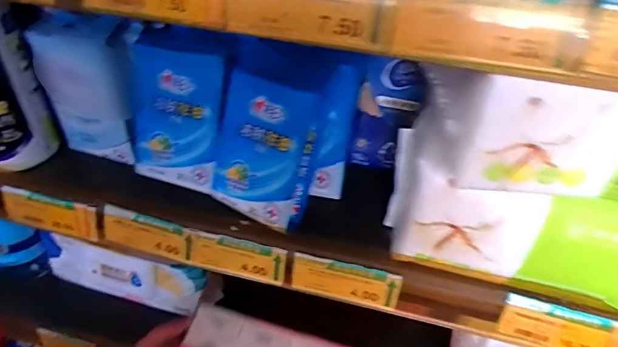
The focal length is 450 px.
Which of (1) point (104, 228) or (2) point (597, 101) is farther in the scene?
(1) point (104, 228)

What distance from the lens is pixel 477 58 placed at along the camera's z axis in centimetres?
23.3

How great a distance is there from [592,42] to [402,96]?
22.6 centimetres

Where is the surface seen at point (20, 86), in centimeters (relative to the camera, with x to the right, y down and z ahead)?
(-25.1, -7.6, 39.4)

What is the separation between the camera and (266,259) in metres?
0.382

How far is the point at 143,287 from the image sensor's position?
611 mm

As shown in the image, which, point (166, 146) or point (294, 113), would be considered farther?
point (166, 146)

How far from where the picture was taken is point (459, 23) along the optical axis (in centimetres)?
22.4

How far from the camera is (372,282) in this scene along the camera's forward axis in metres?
0.368

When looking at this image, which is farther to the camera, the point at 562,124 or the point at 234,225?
the point at 234,225

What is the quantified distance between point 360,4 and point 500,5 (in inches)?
2.66

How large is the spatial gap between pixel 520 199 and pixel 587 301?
117 mm

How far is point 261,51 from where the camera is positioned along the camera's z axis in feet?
1.234

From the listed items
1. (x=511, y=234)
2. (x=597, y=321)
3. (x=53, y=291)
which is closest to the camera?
(x=511, y=234)

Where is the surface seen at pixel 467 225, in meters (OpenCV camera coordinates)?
(0.110, 0.036, 0.314)

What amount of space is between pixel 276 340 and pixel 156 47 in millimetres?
300

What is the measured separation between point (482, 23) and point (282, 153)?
0.190m

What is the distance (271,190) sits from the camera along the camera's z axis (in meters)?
0.379

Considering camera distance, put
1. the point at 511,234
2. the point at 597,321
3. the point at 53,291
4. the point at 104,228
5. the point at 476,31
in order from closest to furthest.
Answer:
the point at 476,31, the point at 511,234, the point at 597,321, the point at 104,228, the point at 53,291

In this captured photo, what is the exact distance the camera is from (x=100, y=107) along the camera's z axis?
16.09 inches

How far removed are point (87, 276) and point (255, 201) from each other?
1.218ft

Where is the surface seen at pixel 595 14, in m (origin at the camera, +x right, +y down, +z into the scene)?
(0.134, -0.074, 0.211)

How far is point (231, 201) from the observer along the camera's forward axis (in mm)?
402
